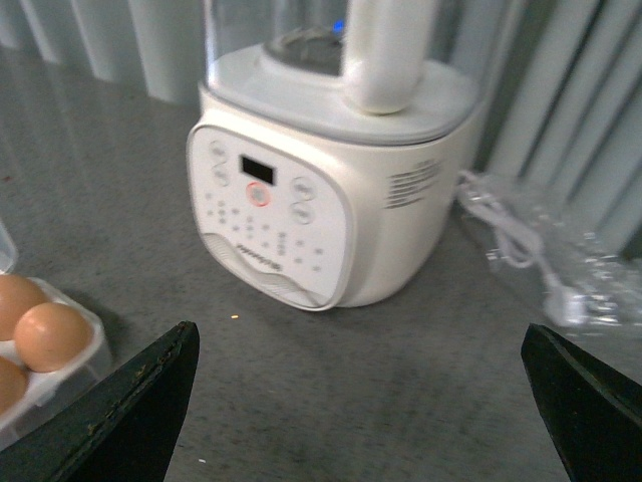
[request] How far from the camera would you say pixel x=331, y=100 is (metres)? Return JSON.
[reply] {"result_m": 0.262}
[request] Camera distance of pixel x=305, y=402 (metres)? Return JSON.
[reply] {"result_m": 0.287}
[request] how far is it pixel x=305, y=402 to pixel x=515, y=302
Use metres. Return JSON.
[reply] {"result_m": 0.224}
